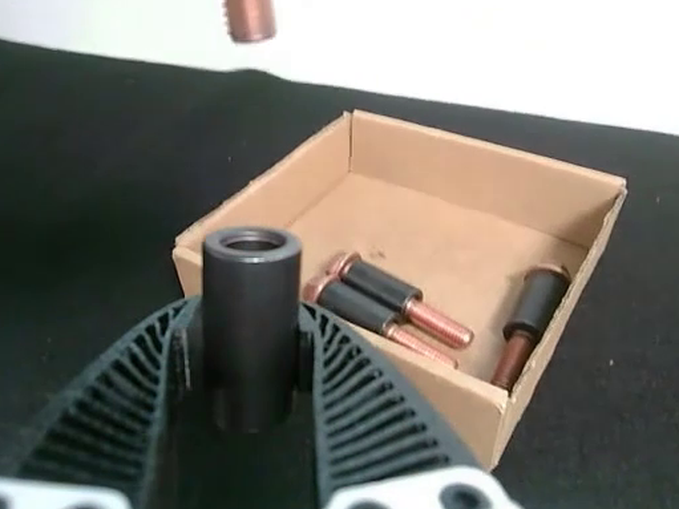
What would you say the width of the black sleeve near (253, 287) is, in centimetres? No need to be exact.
approx. 2 centimetres
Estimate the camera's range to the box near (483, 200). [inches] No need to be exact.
approx. 13 inches
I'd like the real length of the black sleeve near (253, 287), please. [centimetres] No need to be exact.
approx. 4 centimetres
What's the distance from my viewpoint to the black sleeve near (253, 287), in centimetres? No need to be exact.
approx. 11 centimetres
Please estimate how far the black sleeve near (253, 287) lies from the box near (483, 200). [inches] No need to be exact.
approx. 10 inches
